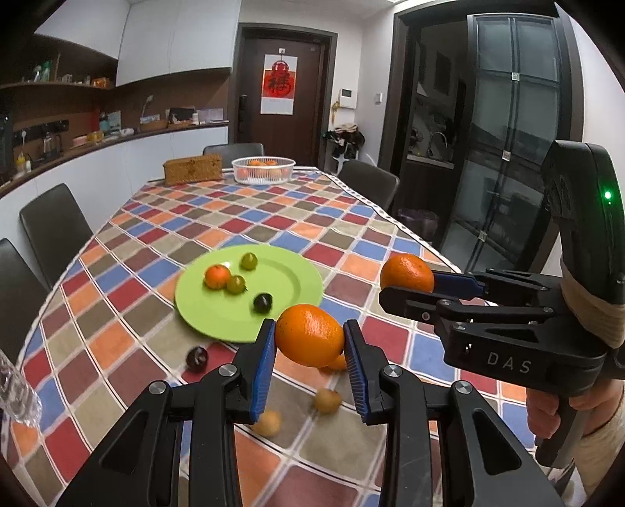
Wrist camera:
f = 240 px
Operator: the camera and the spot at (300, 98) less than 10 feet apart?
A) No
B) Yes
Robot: B) Yes
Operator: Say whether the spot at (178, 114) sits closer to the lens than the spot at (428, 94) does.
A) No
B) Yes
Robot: B) Yes
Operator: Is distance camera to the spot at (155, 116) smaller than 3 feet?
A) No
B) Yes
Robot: A) No
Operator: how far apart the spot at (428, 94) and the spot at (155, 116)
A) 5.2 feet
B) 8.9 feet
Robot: B) 8.9 feet
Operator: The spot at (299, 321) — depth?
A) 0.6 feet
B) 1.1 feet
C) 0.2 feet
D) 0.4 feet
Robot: D) 0.4 feet
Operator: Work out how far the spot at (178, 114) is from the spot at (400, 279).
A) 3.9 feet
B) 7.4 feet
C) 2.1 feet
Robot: B) 7.4 feet
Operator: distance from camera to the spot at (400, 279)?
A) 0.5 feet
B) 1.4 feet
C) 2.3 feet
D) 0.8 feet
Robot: A) 0.5 feet
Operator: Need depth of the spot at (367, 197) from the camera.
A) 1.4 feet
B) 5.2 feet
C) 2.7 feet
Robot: C) 2.7 feet
